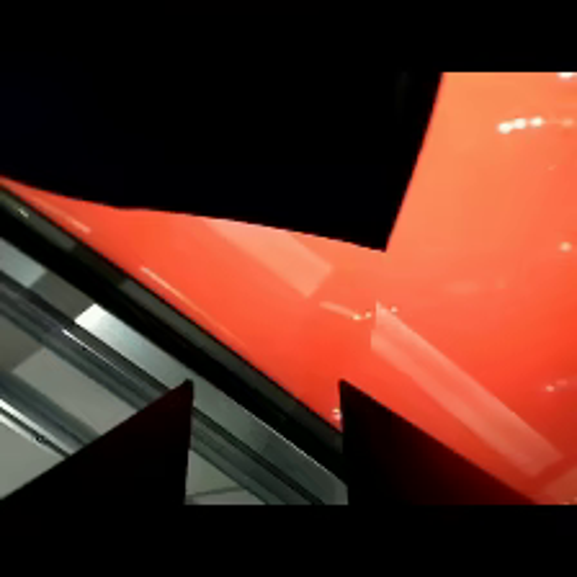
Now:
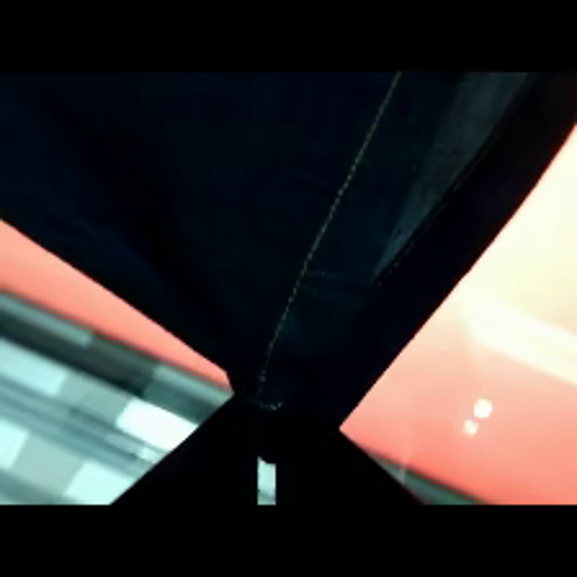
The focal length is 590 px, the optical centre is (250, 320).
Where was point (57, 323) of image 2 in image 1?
[69, 238]
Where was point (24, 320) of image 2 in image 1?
[41, 229]
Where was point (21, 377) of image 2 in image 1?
[24, 275]
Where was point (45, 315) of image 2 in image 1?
[60, 229]
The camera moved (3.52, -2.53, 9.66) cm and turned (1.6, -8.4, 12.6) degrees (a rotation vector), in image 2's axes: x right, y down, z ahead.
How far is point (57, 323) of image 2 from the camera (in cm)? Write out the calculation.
In image 1: (69, 238)
Lens distortion: small
Corrected for the turn = (69, 238) rotated by (-1.6, 8.4, -12.6) degrees = (149, 288)
Disparity in x = 149 - 57 = 92 px
Pixels from centre = 149 - 250 = -101 px
Depth = (focal length × move right - pixels from centre × move ahead) / disparity = (590 × 3.52 - (-101) × 9.66) / 92 = (2076.8 - (-975.66)) / 92 = 3052.46 / 92 = 33.2 cm
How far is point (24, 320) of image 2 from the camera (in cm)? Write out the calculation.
In image 1: (41, 229)
Lens distortion: small
Corrected for the turn = (41, 229) rotated by (-1.6, 8.4, -12.6) degrees = (122, 285)
Disparity in x = 122 - 24 = 98 px
Pixels from centre = 122 - 250 = -128 px
Depth = (focal length × move right - pixels from centre × move ahead) / disparity = (590 × 3.52 - (-128) × 9.66) / 98 = (2076.8 - (-1236.48)) / 98 = 3313.28 / 98 = 33.8 cm
